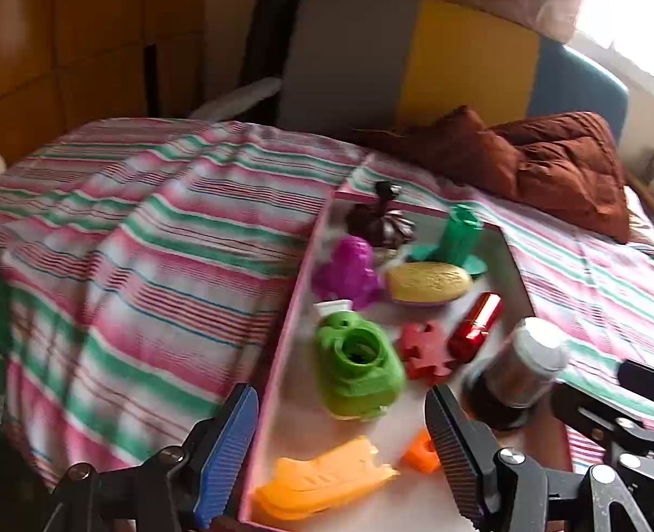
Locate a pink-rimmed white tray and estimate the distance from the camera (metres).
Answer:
(505, 257), 0.298 metres

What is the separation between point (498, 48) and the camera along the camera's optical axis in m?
0.74

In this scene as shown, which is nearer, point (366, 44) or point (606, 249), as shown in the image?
point (606, 249)

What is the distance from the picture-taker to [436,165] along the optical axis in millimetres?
460

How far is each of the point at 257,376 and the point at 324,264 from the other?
0.381ft

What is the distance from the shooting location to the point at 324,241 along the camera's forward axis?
12.33 inches

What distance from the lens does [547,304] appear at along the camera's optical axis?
0.29 metres

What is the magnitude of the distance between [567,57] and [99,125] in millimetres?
1280

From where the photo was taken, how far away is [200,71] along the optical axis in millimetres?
1215

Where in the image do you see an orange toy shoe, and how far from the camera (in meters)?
(324, 477), 0.138 meters

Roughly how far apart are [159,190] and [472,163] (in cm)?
41.2

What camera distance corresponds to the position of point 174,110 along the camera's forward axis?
1.15m

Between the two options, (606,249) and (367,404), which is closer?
(367,404)

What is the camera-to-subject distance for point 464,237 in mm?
270

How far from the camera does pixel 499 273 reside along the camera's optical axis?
0.980ft

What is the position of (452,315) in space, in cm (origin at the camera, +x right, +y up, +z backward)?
(10.3, -3.9, -25.9)

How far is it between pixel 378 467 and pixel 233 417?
9.6cm

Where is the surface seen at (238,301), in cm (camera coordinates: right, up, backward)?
(-7.0, -2.7, -25.7)

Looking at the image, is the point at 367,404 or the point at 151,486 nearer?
the point at 151,486
